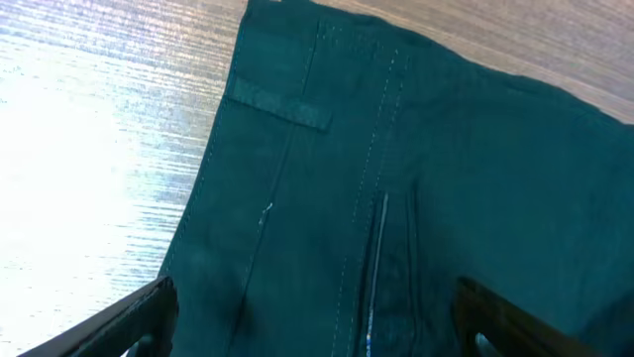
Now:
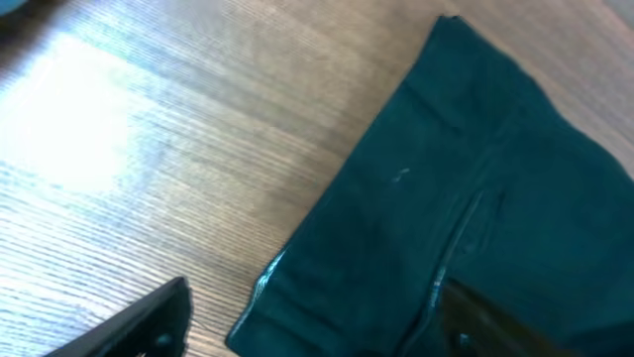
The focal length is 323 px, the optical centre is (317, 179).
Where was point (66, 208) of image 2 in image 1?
out of view
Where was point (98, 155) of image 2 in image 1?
out of view
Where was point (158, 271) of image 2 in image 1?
out of view
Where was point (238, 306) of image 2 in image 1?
out of view
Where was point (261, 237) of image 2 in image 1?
hidden
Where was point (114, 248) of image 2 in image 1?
out of view
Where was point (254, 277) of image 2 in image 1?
out of view
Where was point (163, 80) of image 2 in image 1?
out of view
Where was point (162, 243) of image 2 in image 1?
out of view
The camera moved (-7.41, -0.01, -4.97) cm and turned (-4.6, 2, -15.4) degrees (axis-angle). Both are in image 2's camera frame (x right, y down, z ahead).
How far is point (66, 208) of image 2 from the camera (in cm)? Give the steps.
Match in image 1: out of view, so can't triangulate
Depth by eye ≈ 16.2 cm
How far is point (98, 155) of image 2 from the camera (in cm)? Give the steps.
Match in image 1: out of view, so can't triangulate
Depth by eye ≈ 16.7 cm
